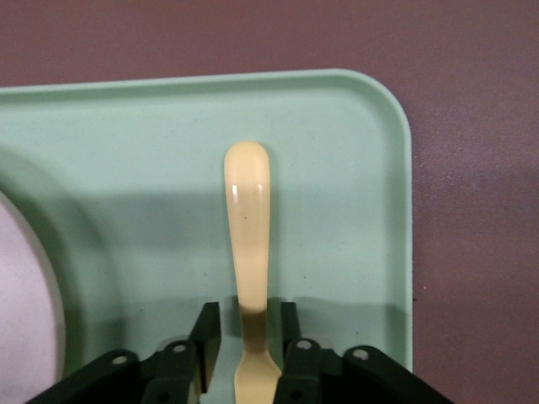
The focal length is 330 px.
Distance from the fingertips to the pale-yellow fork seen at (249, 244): 1.7 inches.
